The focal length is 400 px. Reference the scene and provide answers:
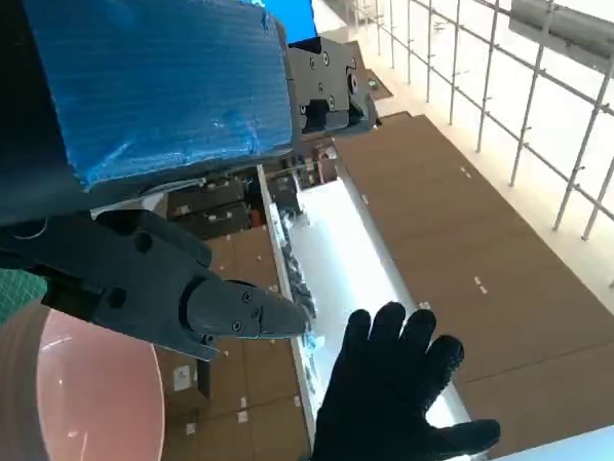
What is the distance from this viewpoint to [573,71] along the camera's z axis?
250.2 cm

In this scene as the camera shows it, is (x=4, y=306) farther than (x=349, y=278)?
No

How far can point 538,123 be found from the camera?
2.908 metres

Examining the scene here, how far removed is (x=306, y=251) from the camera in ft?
10.616

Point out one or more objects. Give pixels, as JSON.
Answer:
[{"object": "pink bowl", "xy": [71, 399]}]

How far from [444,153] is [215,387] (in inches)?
91.14

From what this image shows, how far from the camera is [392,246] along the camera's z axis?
99.71 inches

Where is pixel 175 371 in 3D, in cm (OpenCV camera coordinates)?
(-67.4, 71.9, 204.2)

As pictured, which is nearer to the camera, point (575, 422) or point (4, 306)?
point (4, 306)

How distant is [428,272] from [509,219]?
667 millimetres

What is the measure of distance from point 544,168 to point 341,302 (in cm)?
178.0

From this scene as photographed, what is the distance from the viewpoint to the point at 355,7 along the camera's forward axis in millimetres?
4735

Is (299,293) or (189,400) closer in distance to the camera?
(189,400)

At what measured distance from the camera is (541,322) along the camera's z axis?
201.1cm

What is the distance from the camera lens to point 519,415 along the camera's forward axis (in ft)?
5.703

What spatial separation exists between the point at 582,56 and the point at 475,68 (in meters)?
1.112

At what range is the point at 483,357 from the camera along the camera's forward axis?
1.942 meters

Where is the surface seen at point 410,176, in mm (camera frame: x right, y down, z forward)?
(759, -401, 2975)
